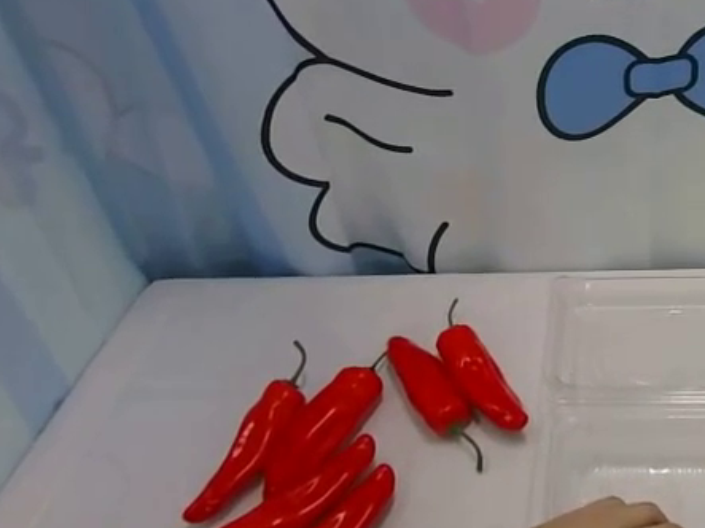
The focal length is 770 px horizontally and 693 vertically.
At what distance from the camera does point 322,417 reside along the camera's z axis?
63.1 centimetres

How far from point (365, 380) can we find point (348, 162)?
240 mm

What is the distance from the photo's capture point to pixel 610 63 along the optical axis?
597 millimetres

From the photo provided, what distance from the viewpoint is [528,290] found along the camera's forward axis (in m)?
0.69

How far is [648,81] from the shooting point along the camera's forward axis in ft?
1.98

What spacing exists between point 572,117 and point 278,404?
347 mm

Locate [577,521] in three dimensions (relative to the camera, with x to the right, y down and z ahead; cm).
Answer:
(12.5, 16.1, 43.1)

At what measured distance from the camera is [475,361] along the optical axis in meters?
0.64

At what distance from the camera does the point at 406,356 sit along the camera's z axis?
661mm

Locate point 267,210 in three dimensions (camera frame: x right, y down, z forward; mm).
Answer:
(-77, -57, 770)

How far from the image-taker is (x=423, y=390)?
62.5 cm

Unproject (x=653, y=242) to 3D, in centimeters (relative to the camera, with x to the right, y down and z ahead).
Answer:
(27.9, -2.1, 69.0)

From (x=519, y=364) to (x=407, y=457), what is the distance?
0.12 metres

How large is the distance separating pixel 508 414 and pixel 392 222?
27.7 cm

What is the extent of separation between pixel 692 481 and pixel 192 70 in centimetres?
52.4

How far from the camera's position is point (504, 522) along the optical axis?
1.769ft

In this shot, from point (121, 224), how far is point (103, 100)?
13.0 centimetres

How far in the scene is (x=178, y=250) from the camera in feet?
2.88
